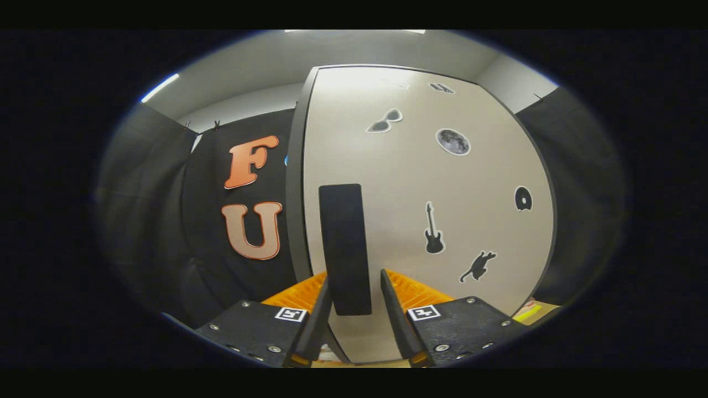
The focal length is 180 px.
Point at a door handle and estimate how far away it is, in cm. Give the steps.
Position in the image: (344, 249)
Edges: (324, 252), (366, 248)
Size in the image = √((366 - 324)² + (252 - 248)²) = 42 px
True size ≈ 3.2 cm
Depth = focal length × true size / size in the image = 180 × 3.2 / 42 = 13.7 cm
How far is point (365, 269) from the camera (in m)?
0.128
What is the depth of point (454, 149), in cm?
18.3
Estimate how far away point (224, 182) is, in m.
0.642
